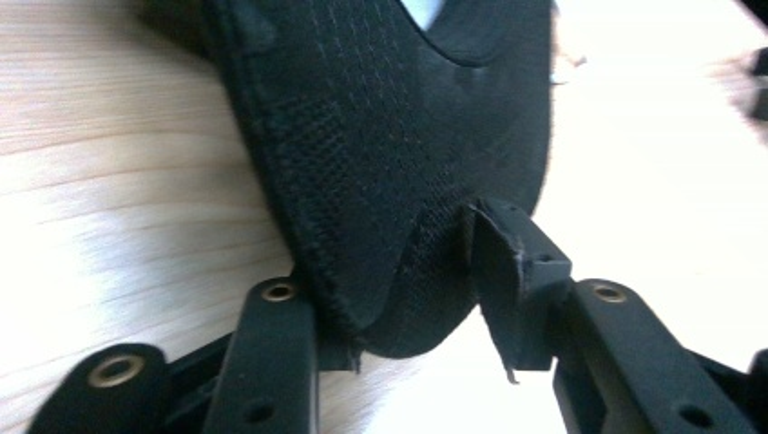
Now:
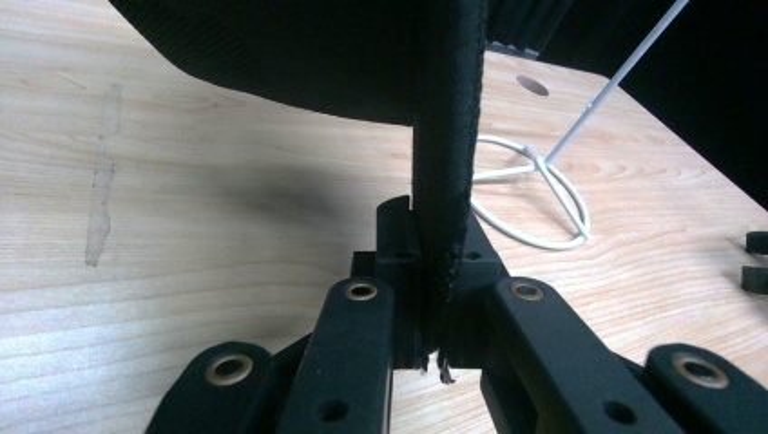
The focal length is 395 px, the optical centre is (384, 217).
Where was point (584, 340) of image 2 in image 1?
on the gripper
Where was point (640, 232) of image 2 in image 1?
[643, 60]
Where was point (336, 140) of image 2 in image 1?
out of view
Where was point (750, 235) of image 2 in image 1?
[757, 53]
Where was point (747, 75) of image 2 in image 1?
out of view
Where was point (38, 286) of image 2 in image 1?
out of view
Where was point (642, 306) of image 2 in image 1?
[654, 150]
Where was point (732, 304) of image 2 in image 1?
[742, 137]
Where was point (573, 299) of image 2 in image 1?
[579, 149]
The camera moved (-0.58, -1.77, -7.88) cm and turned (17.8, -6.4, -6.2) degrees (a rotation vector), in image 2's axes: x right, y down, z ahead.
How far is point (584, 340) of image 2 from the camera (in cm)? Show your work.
In image 1: it moves with the camera, so can't triangulate
Estimated depth ≈ 6.0 cm
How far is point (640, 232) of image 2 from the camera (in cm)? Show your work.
In image 1: (643, 60)
Lens distortion: small
Corrected for the turn = (643, 60) rotated by (-17.8, 6.4, 6.2) degrees = (702, 214)
Shift in x = 702 - 640 = 62 px
Pixels from centre = 702 - 384 = 318 px
Depth = (focal length · move right - pixels from centre · move ahead) / shift = (395 · (-0.58) - 318 · (-7.88)) / 62 = (-229.1 - (-2505.84)) / 62 = 2276.74 / 62 = 36.7 cm
